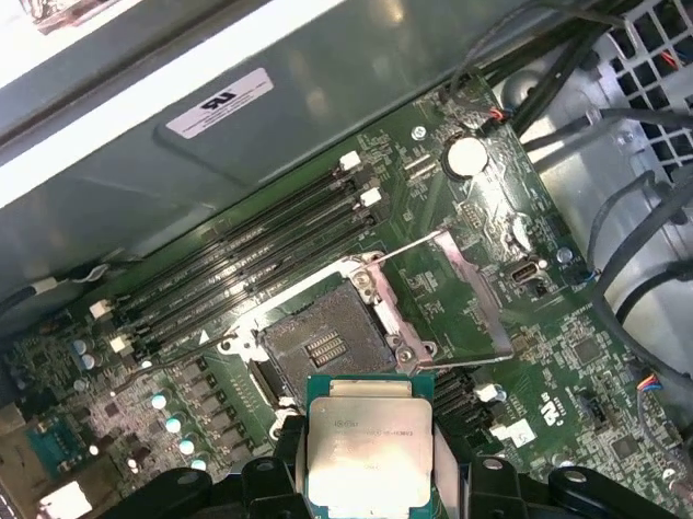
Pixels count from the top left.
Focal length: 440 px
how far behind the cpu at (x=368, y=441), depth-wise, is the motherboard at (x=565, y=360), in mm?
85mm.
how far behind the grey case wall at (x=357, y=87), depth-wise, is the socket at (x=325, y=348), in mm?
65mm.
how far behind the point at (x=147, y=146), depth-wise, is the point at (x=627, y=34), in mm?
98mm.
how far behind the point at (x=279, y=152), depth-wise, is the point at (x=541, y=58), in mm?
44mm.
What's the distance from my viewpoint to the point at (x=442, y=343), in mm?
234mm.
Between the point at (x=627, y=34) and the motherboard at (x=565, y=360), what's the distance, in mm?
170mm.
what's the real distance the point at (x=541, y=58) to the cpu at (x=368, y=441)
[mm]
222mm.
What's the z-distance of the point at (x=243, y=367) from the camera, in mm?
235mm.
